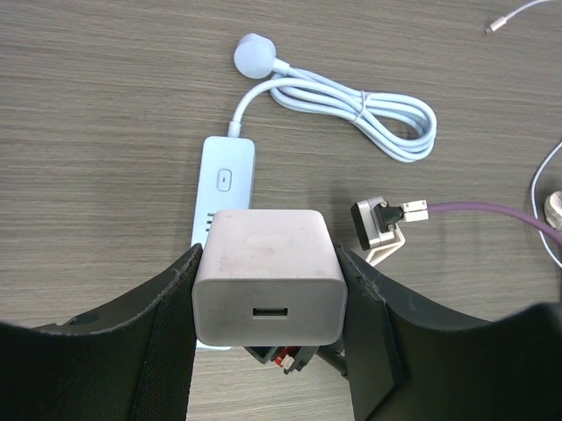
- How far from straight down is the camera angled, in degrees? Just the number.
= 14
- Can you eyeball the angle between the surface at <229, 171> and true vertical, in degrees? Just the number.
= 86
